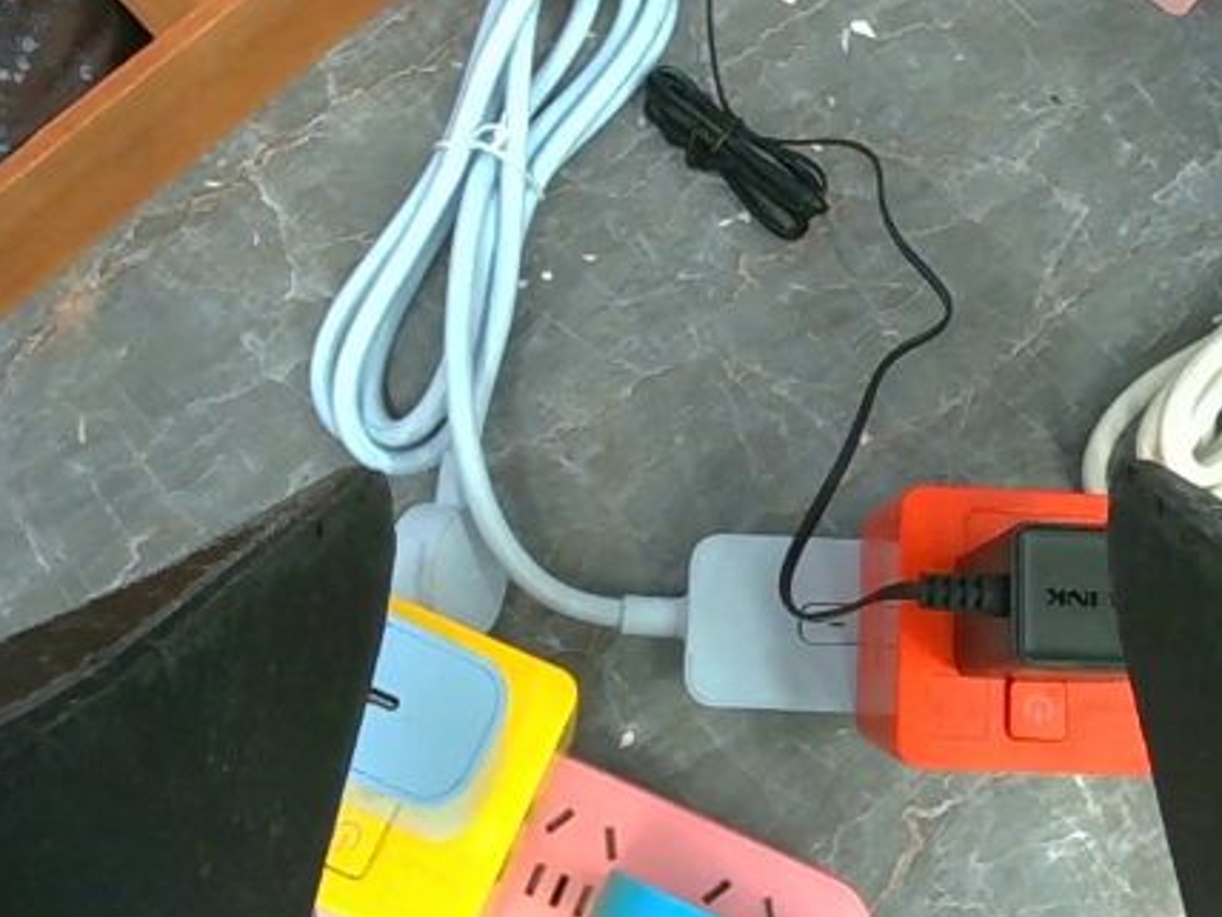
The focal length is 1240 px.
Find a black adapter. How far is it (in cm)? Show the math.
Location: (1049, 635)
Opposite edges: (1040, 524), (1040, 672)
Apparent size = 672 - 524 = 148 px
Real size ≈ 2.6 cm
Distance = focal length * real size / apparent size = 1240 * 2.6 / 148 = 21.8 cm
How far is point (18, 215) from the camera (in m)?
0.321
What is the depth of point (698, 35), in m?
0.382
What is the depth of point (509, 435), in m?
0.351
